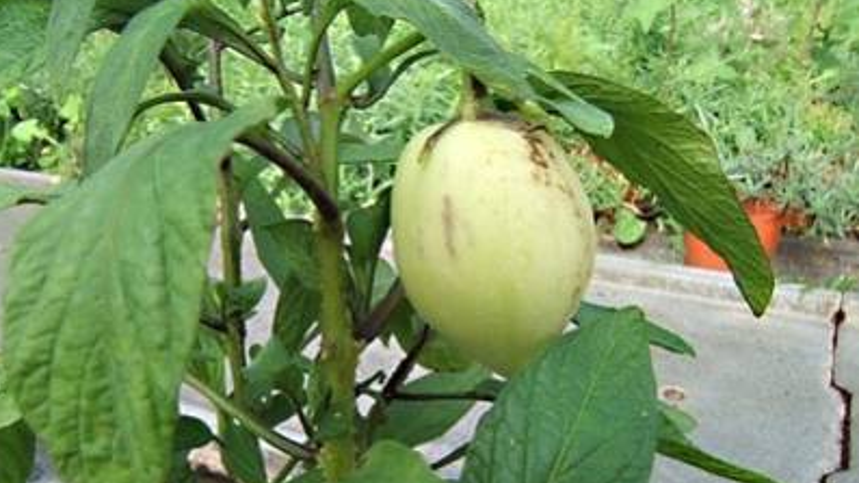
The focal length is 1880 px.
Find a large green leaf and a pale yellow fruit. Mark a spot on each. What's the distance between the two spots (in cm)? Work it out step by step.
Large green leaf: pixel (117, 332), depth ≈ 69.3 cm
Pale yellow fruit: pixel (492, 237), depth ≈ 74.4 cm
Difference across the image ≈ 14.6 cm
Depth difference = 74.4 − 69.3 = 5.1 cm
Straight-line distance = √(difference across the image² + depth difference²) = √(14.6² + 5.1²) = 15.5 cm
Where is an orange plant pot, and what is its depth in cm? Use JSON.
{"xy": [762, 226], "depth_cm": 192.5}
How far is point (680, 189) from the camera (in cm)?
78.2
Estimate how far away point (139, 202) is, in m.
0.702
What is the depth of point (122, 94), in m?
0.737
